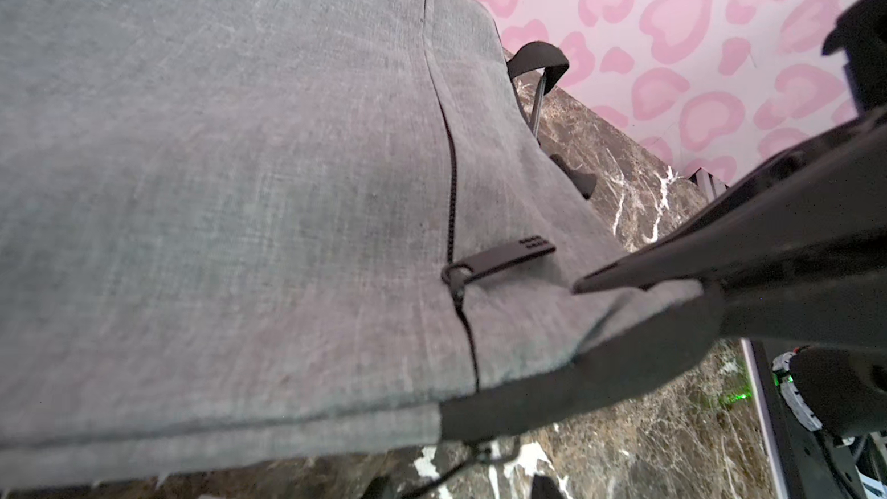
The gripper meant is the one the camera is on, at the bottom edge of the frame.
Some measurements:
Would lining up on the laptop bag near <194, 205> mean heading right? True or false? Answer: False
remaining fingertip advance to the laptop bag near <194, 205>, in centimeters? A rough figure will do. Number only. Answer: 2
